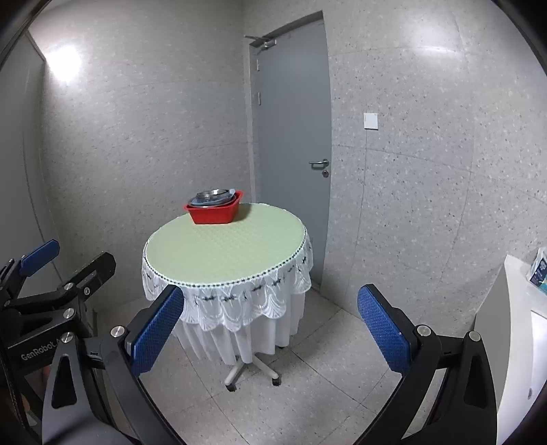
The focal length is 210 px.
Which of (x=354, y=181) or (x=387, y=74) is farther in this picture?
(x=354, y=181)

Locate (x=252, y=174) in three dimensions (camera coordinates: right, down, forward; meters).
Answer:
(-0.185, -0.537, 2.106)

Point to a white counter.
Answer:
[520,328]

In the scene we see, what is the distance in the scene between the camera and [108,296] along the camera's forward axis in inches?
57.76

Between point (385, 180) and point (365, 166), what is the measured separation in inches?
5.86

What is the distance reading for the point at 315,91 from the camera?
1.21 meters

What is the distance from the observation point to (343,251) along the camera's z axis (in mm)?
1449

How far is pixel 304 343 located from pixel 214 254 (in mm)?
1121

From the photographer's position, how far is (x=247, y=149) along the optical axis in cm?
198.2

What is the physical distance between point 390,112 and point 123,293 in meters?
2.47

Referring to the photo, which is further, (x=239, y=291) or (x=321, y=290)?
(x=321, y=290)

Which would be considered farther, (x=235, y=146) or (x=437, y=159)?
(x=235, y=146)

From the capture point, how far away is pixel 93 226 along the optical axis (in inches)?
49.52

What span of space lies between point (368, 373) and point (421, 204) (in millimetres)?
1112

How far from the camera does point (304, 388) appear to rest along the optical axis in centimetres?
102.7

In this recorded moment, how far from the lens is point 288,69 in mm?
1322

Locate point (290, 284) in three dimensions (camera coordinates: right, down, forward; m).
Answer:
(0.062, 0.186, 0.657)

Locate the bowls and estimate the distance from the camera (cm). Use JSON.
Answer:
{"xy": [213, 196], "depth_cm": 89.6}

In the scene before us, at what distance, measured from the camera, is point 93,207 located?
4.006 ft
